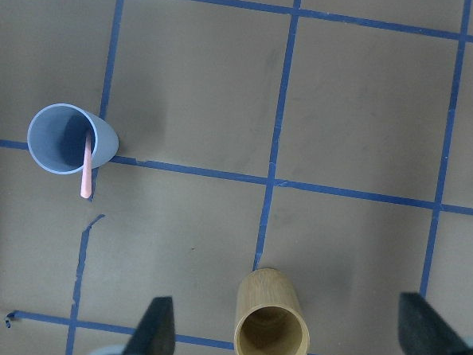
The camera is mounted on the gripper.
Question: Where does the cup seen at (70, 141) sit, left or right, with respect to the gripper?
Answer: left

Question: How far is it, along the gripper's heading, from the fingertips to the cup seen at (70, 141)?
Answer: 33.6 cm

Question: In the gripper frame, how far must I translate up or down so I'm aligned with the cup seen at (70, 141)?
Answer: 5.7 cm up

